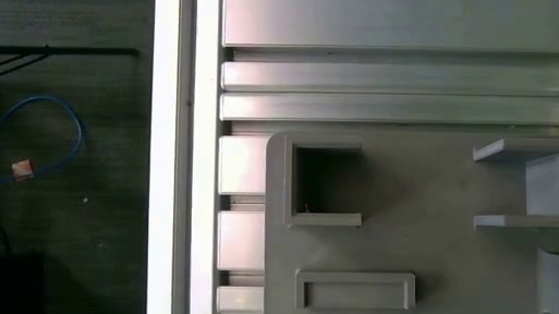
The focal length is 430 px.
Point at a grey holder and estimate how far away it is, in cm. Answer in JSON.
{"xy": [547, 160], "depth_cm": 20.1}
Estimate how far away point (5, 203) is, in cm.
107.1
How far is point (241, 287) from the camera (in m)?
0.227
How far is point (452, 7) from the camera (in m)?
0.233
